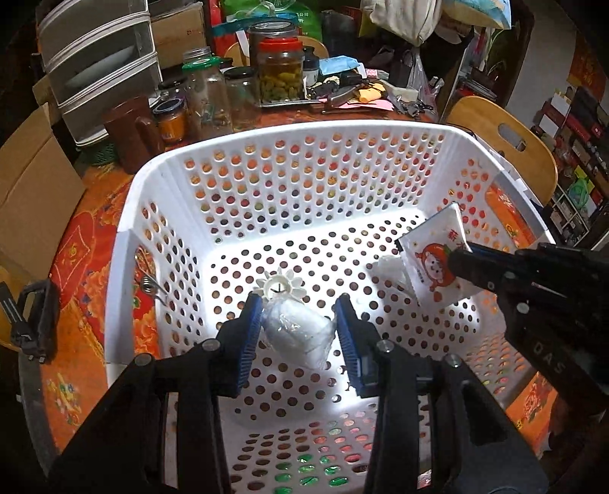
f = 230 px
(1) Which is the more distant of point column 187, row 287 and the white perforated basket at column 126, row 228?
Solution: Point column 187, row 287
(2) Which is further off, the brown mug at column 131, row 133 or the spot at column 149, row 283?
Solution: The brown mug
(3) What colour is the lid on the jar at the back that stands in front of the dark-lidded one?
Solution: The lid is red.
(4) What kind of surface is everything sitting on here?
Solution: It is a table covered with a patterned, mostly orange and red cloth.
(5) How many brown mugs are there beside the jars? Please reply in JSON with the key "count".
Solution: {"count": 1}
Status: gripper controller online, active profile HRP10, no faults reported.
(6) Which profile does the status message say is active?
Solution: HRP10
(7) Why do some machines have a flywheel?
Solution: A flywheel stores rotational energy and helps keep the machine's speed steady.
